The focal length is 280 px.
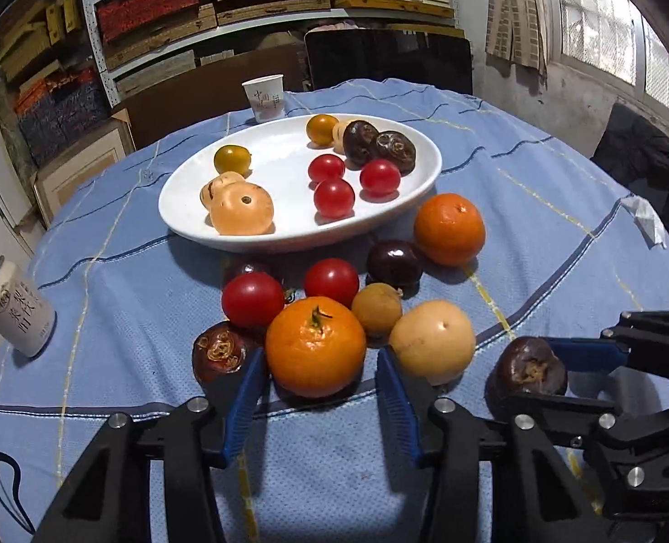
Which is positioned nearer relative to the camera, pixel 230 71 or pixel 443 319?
pixel 443 319

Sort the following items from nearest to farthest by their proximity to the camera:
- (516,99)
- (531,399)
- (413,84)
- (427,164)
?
1. (531,399)
2. (427,164)
3. (413,84)
4. (516,99)

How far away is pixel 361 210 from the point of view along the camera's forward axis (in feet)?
0.680

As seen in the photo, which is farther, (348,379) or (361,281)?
(361,281)

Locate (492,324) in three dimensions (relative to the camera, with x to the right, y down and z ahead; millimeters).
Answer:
(93, 30, 143)

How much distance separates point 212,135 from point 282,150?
0.220m

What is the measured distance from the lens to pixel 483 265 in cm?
17.3

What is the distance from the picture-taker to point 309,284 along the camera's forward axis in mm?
143

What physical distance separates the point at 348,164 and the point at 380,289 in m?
0.172

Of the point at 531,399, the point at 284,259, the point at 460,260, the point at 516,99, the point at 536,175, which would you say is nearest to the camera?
the point at 531,399

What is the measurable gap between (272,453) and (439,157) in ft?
0.764

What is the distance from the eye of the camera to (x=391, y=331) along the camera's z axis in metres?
0.123

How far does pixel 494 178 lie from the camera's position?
0.236 m

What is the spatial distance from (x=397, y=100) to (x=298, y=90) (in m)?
0.880

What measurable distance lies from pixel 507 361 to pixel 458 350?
0.092ft

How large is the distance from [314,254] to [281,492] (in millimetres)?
147

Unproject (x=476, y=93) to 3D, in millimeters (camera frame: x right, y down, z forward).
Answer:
(920, -1141, 1350)

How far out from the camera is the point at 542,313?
0.458ft

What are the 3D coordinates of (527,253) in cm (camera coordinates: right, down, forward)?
(14.6, -1.5, 17.5)

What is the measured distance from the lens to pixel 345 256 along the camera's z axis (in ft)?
0.619

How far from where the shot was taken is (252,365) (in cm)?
10.0

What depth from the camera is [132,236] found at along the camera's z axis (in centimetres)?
23.8
